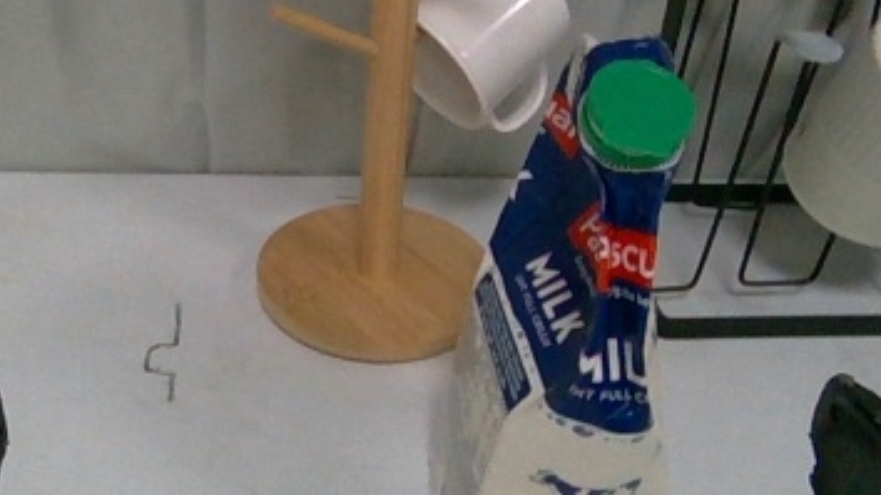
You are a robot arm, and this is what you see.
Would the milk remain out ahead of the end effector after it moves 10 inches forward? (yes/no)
no
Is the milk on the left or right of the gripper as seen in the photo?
right
